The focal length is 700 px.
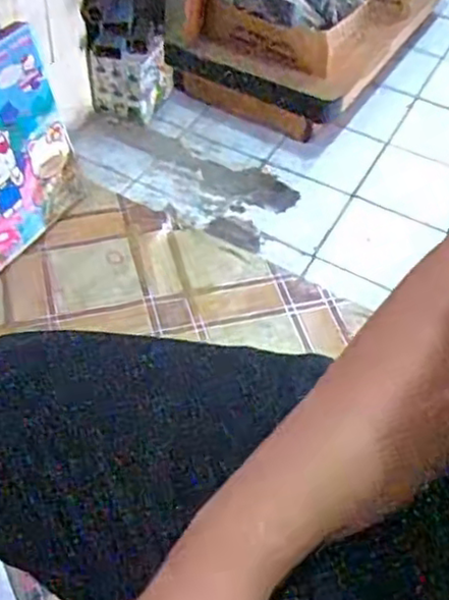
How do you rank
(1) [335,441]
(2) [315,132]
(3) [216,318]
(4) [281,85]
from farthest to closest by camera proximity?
(2) [315,132] > (4) [281,85] > (3) [216,318] > (1) [335,441]

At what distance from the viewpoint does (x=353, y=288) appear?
124.9 cm

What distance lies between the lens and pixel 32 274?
1.208m

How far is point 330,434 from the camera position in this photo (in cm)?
37.1

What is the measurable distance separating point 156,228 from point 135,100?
355mm

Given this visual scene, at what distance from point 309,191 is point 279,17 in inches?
13.50

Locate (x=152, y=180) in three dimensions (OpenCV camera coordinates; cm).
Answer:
(-15.3, -25.2, 145.3)

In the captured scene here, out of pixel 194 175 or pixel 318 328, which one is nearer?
pixel 318 328

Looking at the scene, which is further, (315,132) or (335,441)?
(315,132)

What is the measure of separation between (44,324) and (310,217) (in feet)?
1.834

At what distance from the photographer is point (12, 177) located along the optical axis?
1.206m

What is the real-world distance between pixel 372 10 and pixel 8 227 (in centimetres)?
87.6

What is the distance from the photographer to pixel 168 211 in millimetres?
1361

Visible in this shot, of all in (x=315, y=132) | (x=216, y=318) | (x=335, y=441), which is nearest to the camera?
(x=335, y=441)

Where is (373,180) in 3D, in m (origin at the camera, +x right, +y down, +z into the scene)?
(0.312, -0.252, 1.469)

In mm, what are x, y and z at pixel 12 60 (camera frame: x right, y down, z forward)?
(-352, -398, 1128)

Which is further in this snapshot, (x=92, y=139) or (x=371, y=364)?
(x=92, y=139)

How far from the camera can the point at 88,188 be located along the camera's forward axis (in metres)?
1.372

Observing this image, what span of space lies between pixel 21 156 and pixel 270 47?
0.525 m

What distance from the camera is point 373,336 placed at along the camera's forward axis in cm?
40.1

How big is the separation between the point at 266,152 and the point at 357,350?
3.828 feet

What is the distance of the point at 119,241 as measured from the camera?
1298 millimetres

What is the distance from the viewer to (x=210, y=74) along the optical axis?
1.453 m
